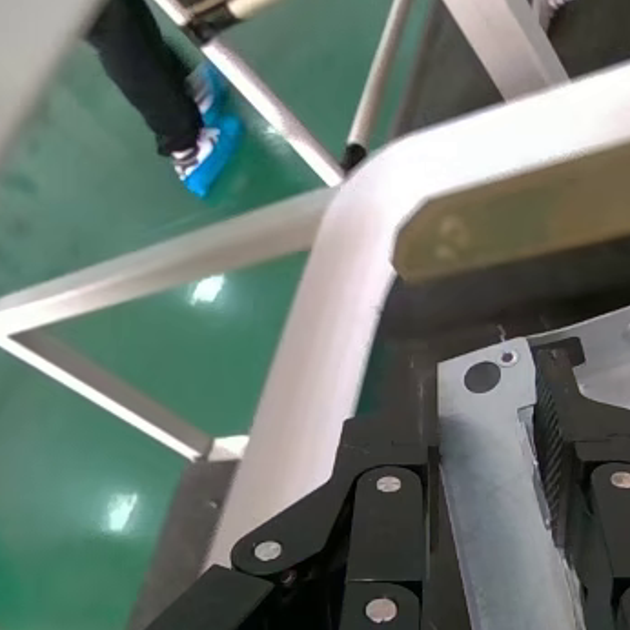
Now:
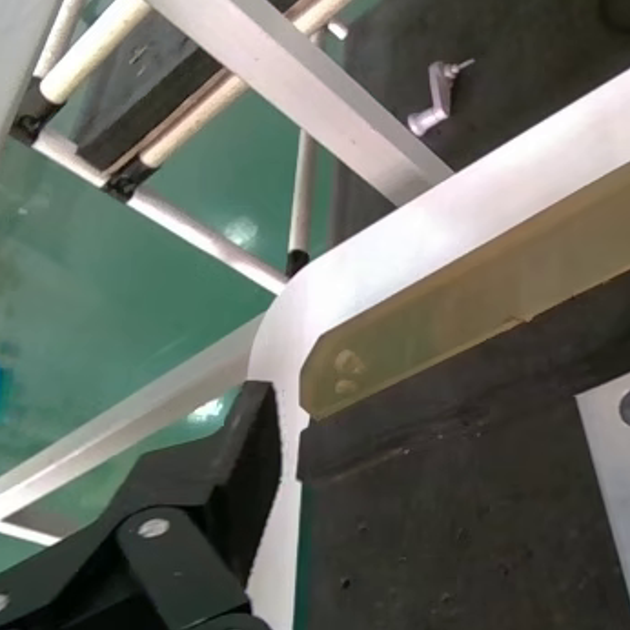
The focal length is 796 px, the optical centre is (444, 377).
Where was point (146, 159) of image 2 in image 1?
[234, 7]
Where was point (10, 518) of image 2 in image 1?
[16, 336]
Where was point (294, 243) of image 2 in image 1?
[354, 135]
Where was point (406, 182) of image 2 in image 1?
[523, 77]
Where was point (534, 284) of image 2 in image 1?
out of view
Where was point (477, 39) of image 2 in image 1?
out of view
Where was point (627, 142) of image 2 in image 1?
out of view
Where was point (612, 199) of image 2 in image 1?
out of view
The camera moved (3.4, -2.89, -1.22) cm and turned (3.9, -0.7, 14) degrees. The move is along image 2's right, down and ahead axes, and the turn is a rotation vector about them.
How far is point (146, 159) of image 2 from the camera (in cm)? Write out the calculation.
Same point in image 1: (234, 7)
Lens distortion: small
With the camera's turn undone = (234, 7) rotated by (-3.9, 0.7, -14) degrees = (175, 130)
Shift in x = 175 − 146 = 29 px
Pixels from centre = 175 − 444 = -269 px
Depth = (focal length × move right − pixels from centre × move ahead) / shift = (796 × 3.4 − (-269) × (-1.22)) / 29 = (2706.4 − 328.18) / 29 = 2378.22 / 29 = 82.0 cm
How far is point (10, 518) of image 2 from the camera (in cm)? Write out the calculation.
Same point in image 1: (16, 336)
Lens distortion: small
With the camera's turn undone = (16, 336) rotated by (-3.9, 0.7, -14) degrees = (36, 493)
Shift in x = 36 − 10 = 26 px
Pixels from centre = 36 − 444 = -408 px
Depth = (focal length × move right − pixels from centre × move ahead) / shift = (796 × 3.4 − (-408) × (-1.22)) / 26 = (2706.4 − 497.76) / 26 = 2208.64 / 26 = 84.9 cm
